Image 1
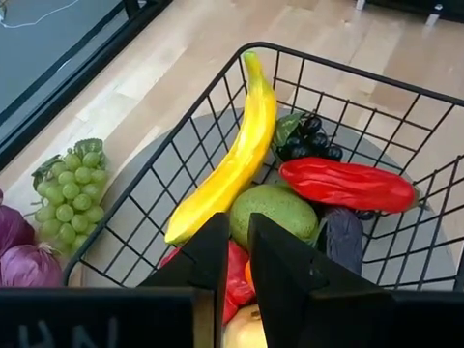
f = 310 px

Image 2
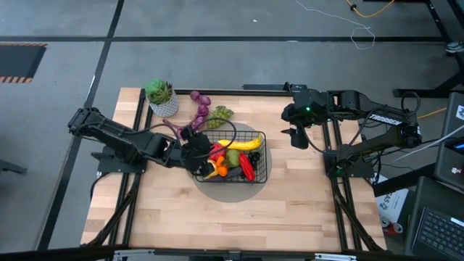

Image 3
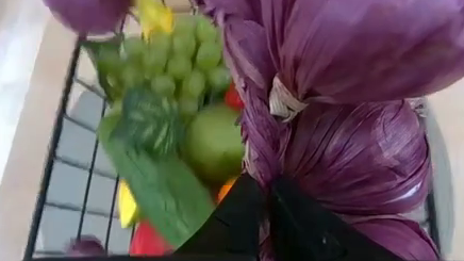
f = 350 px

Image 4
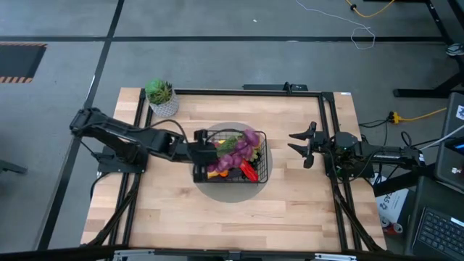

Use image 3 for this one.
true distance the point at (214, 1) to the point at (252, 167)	5.1 cm
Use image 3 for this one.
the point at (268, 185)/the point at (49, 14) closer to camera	The point at (268, 185)
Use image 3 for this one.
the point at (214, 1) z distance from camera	10.1 cm
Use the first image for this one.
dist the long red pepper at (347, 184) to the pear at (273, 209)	6.9 cm
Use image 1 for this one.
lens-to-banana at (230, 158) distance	30.4 cm
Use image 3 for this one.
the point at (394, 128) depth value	10.7 cm
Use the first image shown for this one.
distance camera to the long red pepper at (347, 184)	28.0 cm
